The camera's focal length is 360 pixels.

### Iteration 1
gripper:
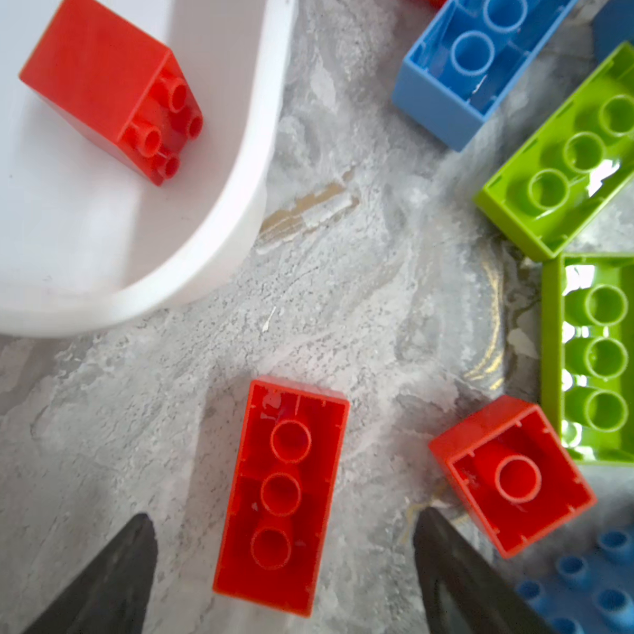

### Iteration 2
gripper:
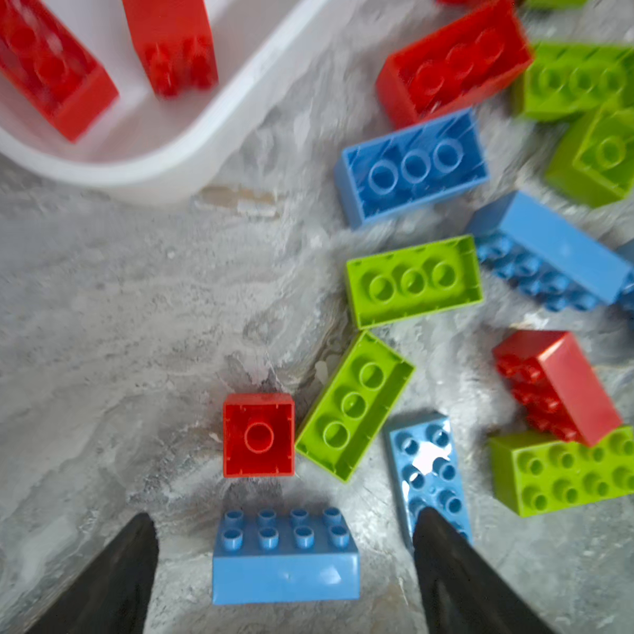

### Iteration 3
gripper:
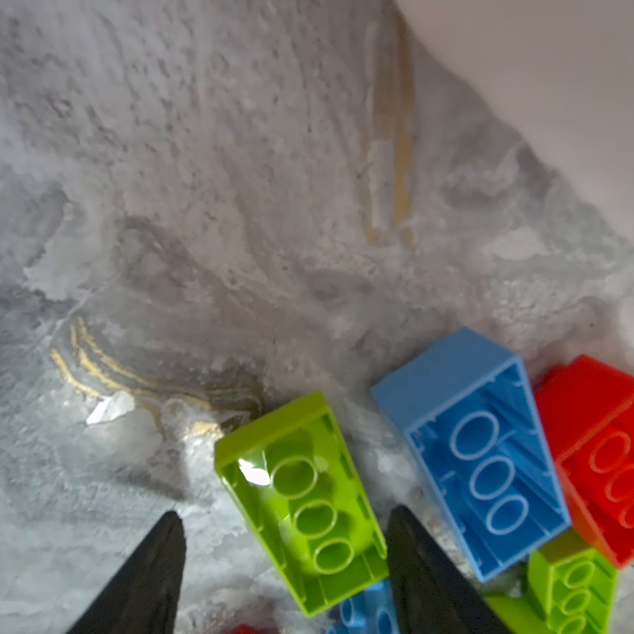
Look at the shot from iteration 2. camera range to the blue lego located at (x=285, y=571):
15.3 cm.
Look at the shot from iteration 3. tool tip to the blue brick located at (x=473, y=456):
5.4 cm.
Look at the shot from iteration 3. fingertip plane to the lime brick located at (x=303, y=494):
0.5 cm.
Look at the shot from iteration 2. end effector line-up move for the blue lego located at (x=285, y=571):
0.2 cm right and 6.9 cm down.
